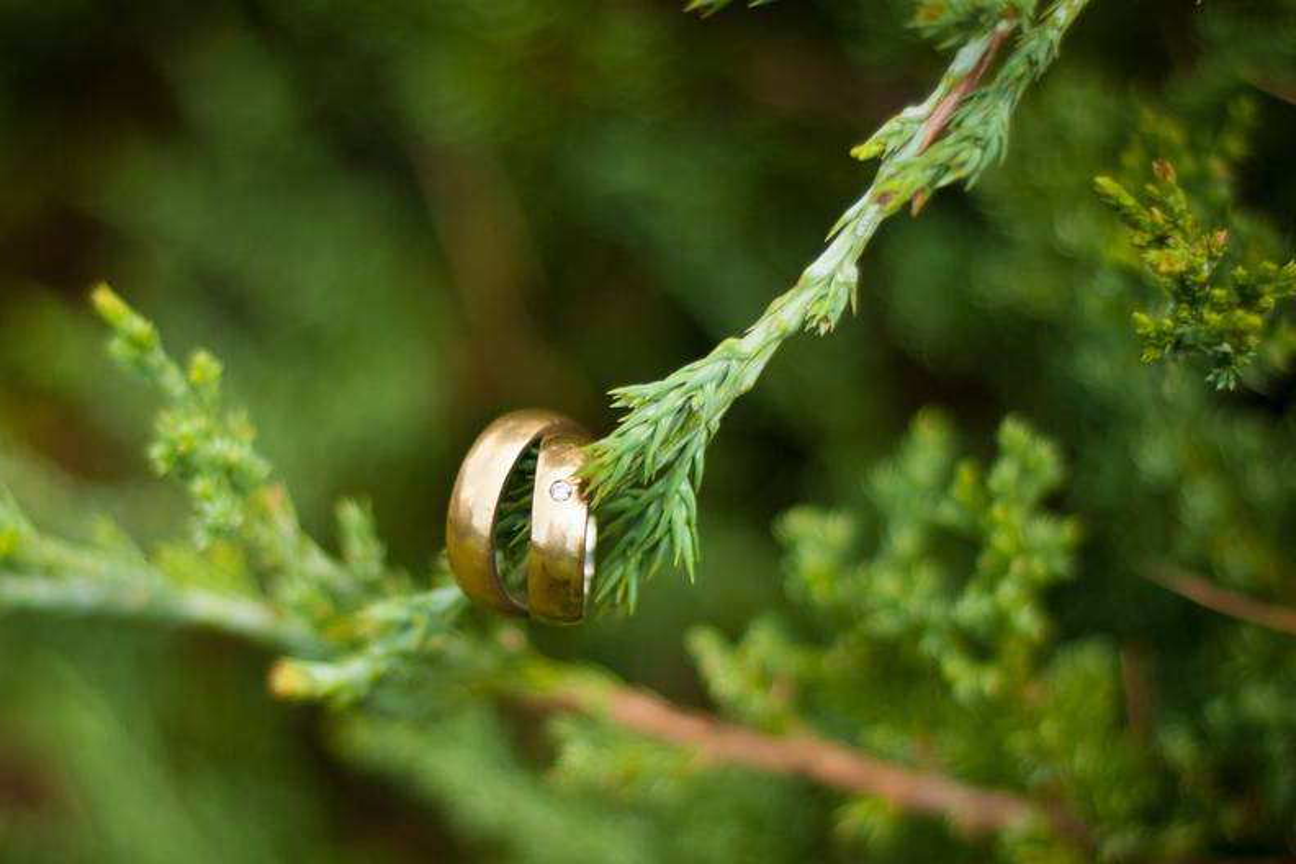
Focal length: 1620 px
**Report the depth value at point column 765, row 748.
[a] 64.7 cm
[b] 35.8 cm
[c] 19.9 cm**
c

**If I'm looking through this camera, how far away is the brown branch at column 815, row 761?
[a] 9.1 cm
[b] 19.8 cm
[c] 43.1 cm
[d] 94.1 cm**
b

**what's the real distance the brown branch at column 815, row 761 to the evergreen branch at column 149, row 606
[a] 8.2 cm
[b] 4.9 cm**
a

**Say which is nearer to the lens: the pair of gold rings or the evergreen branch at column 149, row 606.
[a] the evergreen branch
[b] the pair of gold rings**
b

